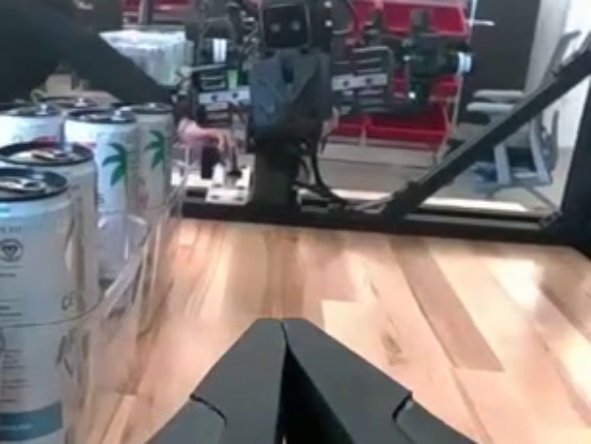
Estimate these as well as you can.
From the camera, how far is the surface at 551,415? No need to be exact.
about 43 cm
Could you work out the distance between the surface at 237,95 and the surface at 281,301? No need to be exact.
about 20 cm
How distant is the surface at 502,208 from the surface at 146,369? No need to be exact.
about 55 cm
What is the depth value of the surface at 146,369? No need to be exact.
about 43 cm
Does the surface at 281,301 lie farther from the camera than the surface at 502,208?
no
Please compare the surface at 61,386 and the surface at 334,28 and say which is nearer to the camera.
the surface at 61,386
